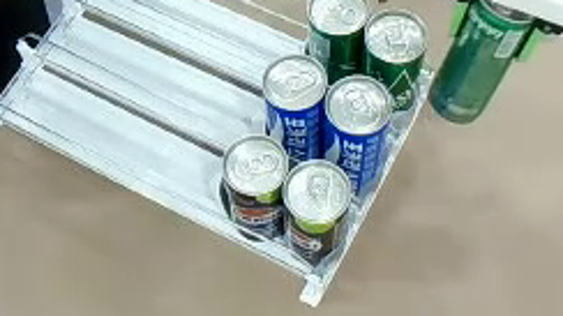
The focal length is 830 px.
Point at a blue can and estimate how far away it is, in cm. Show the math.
Location: (358, 104)
Opposite edges: (328, 137), (386, 137)
Apparent size = 386 - 328 = 58 px
Actual size ≈ 4.5 cm
Distance = focal length * actual size / apparent size = 830 * 4.5 / 58 = 64.4 cm
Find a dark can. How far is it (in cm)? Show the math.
Location: (317, 187)
Opposite edges: (287, 213), (344, 213)
Apparent size = 344 - 287 = 57 px
Actual size ≈ 4.3 cm
Distance = focal length * actual size / apparent size = 830 * 4.3 / 57 = 62.6 cm
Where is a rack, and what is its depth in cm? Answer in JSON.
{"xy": [139, 84], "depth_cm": 81.7}
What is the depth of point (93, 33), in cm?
84.7
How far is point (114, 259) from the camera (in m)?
0.741
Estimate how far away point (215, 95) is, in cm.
80.2
